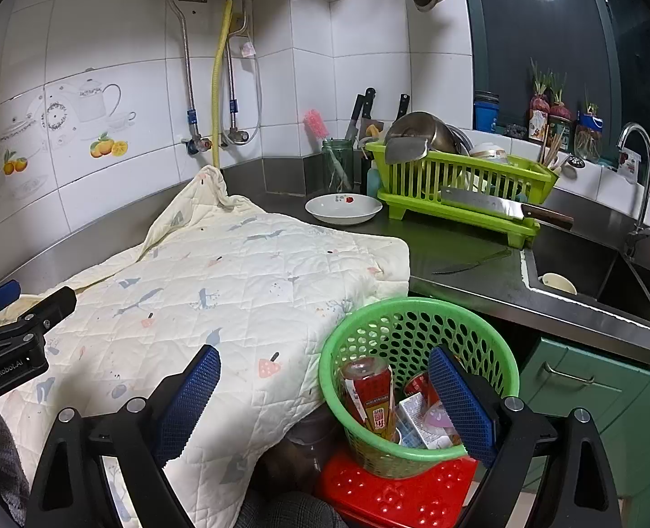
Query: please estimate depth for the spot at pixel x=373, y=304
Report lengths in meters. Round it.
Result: Roughly 0.43 meters.
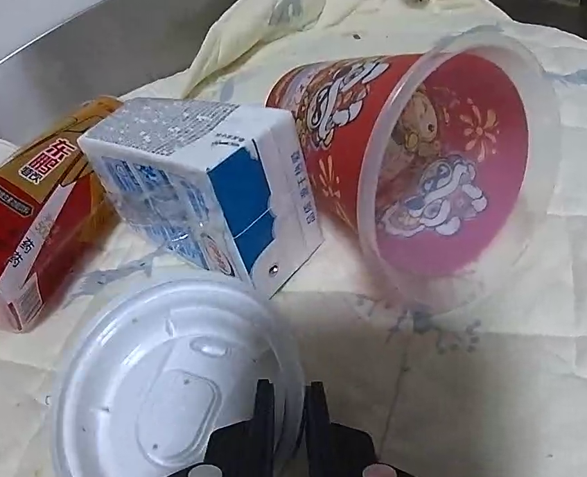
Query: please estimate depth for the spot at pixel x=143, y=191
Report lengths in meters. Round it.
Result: Roughly 0.17 meters.
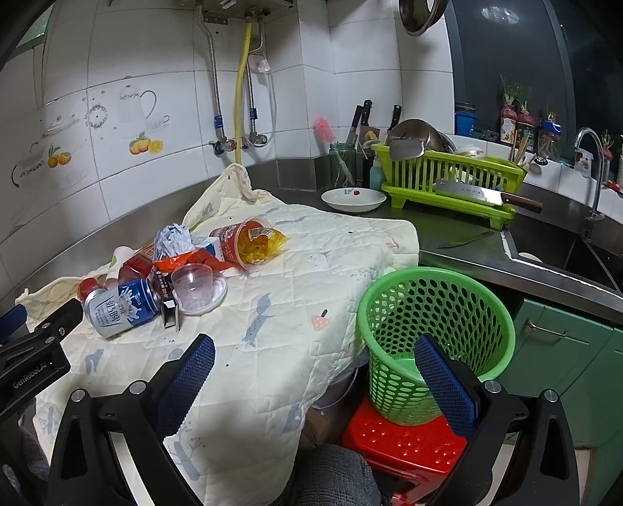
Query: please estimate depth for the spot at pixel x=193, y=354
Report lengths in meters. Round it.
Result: Roughly 0.09 meters.
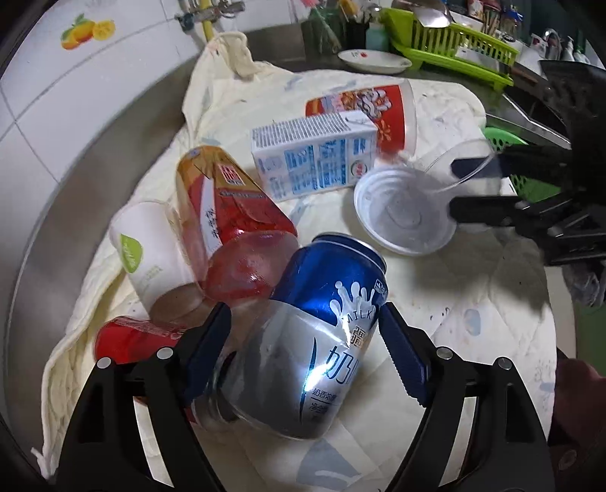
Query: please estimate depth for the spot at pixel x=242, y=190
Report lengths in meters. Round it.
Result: Roughly 0.15 meters.
